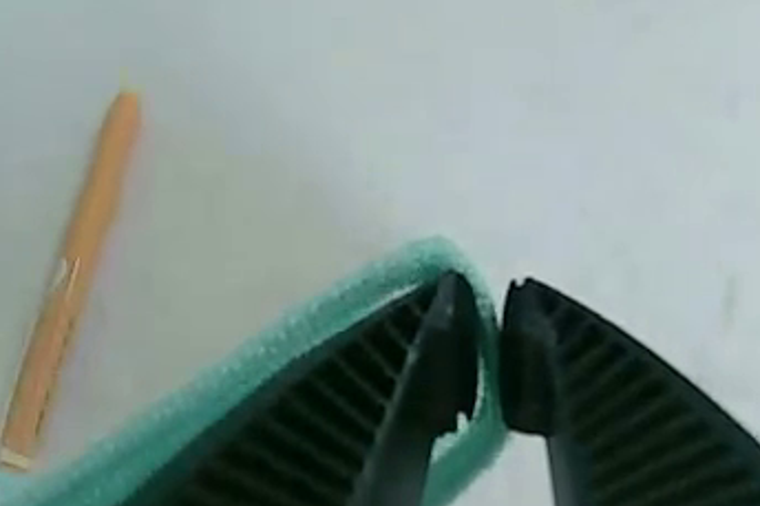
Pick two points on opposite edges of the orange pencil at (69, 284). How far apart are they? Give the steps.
Real size ≈ 12.8 cm
Endpoints: (8, 469), (131, 96)
Size in the image = sqrt((131 - 8)^2 + (469 - 96)^2) = 393 px
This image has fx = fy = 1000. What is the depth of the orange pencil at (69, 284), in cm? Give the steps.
Distance = focal length * real size / size in the image = 1000 * 12.8 / 393 = 32.6 cm
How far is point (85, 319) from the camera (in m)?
0.331
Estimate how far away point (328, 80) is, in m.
0.361
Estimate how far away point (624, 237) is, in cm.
33.9
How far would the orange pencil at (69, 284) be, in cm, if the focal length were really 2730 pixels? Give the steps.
Distance = focal length * real size / size in the image = 2730 * 12.8 / 393 = 88.9 cm
